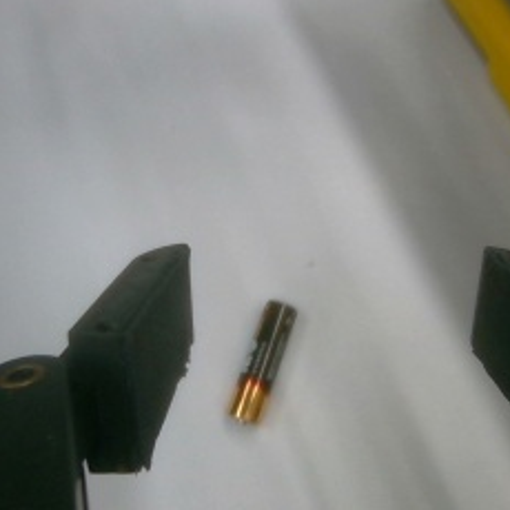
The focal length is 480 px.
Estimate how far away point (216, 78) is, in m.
0.256
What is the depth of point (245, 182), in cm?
23.3
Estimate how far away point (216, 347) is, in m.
0.202
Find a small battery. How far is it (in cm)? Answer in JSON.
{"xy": [264, 362], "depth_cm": 18.9}
